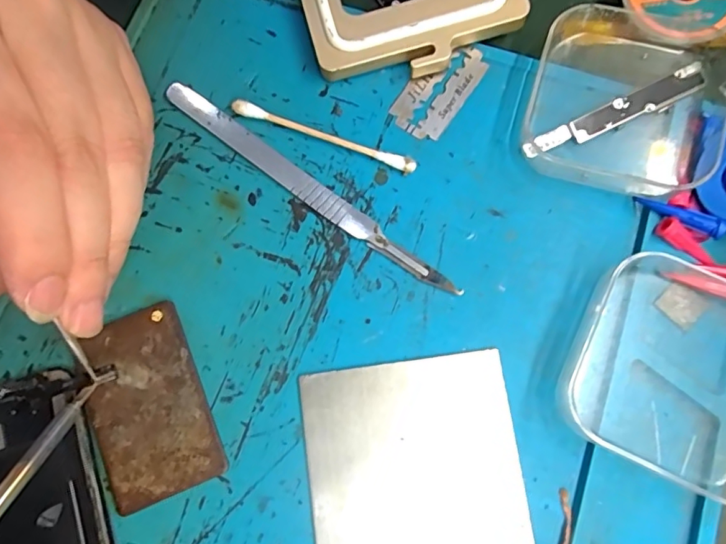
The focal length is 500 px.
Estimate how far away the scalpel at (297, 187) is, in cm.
18.0
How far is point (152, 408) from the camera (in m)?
0.163
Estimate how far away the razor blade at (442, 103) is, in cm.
18.8
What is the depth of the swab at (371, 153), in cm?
18.3
